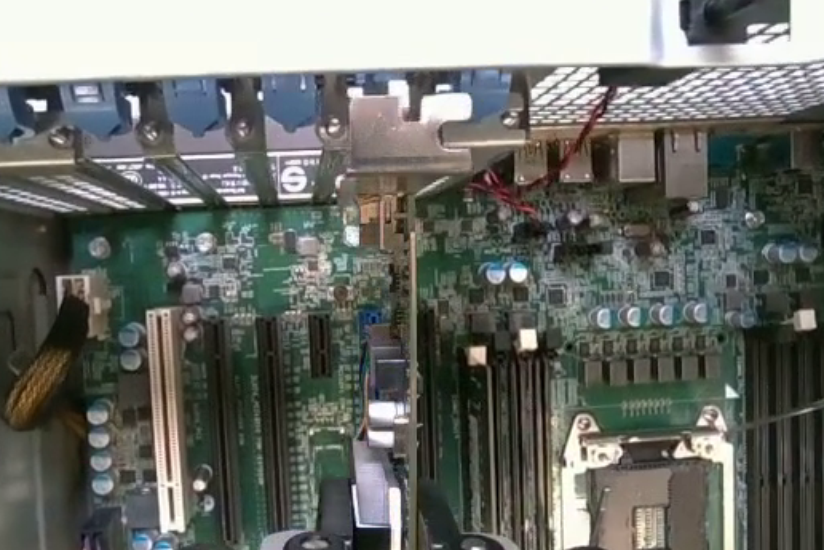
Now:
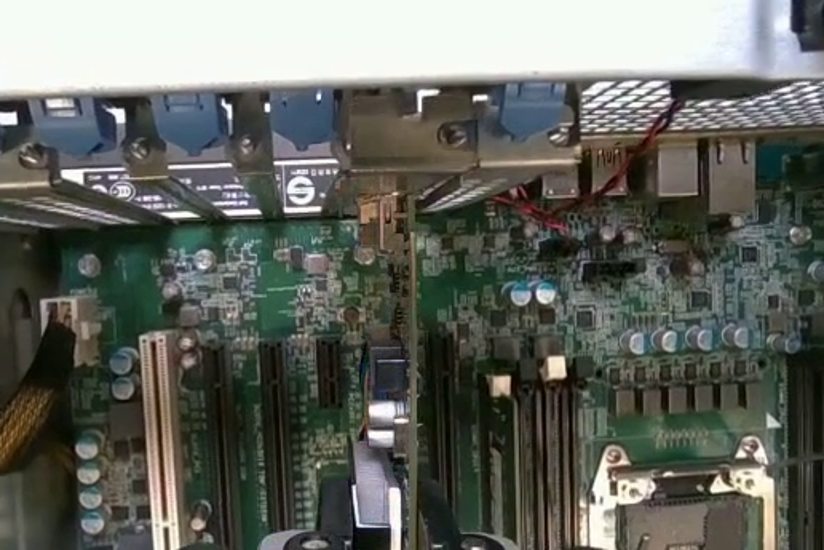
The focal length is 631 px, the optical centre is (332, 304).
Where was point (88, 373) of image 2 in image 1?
[99, 347]
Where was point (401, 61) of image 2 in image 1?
[364, 53]
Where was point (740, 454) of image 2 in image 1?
[701, 423]
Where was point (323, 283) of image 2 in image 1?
[314, 264]
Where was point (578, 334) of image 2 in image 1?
[550, 311]
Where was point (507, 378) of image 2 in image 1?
[482, 348]
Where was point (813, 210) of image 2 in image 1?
[767, 196]
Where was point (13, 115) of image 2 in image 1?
[44, 103]
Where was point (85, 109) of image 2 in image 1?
[107, 95]
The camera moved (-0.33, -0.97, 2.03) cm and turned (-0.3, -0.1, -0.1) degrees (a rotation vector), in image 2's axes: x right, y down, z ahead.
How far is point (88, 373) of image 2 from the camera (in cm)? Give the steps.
Same point in image 1: (99, 347)
Lens distortion: small
With the camera's turn undone = (99, 347) rotated by (0.3, 0.1, 0.1) degrees = (100, 343)
Parallax in y = 343 - 373 = -30 px
Pixels from centre = 343 - 304 = 39 px
Depth = (focal length * move down - pixels from centre * move ahead) / parallax = (631 * (-0.97) - 39 * 2.03) / (-30) = (-612.07 - 79.17) / (-30) = -691.24 / (-30) = 23.0 cm
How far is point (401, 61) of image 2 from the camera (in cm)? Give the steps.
Same point in image 1: (364, 53)
Lens distortion: small
With the camera's turn undone = (364, 53) rotated by (0.3, 0.1, 0.1) degrees = (366, 49)
Parallax in x = 366 - 401 = -35 px
Pixels from centre = 366 - 332 = 34 px
Depth = (focal length * move right - pixels from centre * move ahead) / parallax = (631 * (-0.33) - 34 * 2.03) / (-35) = (-208.23 - 69.02) / (-35) = -277.25 / (-35) = 7.9 cm
